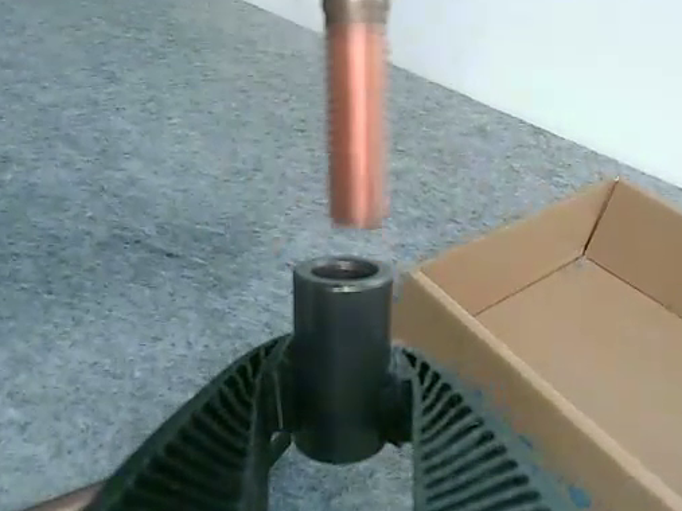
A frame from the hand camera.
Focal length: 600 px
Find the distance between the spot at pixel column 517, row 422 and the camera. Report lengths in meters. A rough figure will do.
0.20 m
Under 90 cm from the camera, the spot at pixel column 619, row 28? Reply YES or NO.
YES
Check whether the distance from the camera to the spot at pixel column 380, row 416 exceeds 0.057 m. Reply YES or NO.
YES
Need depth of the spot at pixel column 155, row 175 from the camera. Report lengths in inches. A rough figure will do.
14 in
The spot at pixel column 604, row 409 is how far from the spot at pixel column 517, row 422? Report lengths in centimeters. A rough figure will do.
7 cm
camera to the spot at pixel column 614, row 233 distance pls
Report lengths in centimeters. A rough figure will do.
31 cm
